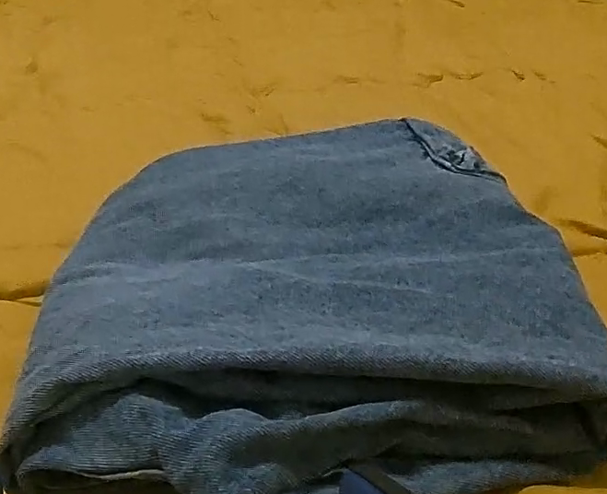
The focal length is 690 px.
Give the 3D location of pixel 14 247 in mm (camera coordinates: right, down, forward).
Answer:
(-208, -2, 460)

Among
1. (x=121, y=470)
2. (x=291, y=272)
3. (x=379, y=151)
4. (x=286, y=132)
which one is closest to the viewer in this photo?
(x=121, y=470)

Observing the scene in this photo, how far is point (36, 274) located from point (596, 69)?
0.705m

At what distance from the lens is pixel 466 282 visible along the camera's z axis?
1.018 feet

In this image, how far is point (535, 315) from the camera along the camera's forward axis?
11.42 inches

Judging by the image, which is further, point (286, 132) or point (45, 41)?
point (45, 41)

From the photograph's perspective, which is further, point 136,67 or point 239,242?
point 136,67

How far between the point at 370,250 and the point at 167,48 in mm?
573

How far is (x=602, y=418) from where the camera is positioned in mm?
265

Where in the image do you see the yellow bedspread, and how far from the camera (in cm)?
(130, 28), 91.0 cm

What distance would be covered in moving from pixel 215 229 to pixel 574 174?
33.6 centimetres

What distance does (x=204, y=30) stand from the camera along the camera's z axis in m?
0.894

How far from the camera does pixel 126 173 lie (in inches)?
21.36

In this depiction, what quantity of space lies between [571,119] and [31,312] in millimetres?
539

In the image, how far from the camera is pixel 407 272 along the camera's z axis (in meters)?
0.317

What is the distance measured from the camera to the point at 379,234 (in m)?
0.374

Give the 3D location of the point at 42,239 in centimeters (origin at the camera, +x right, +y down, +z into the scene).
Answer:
(-18.7, -0.7, 46.5)

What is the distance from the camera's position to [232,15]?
3.161 feet
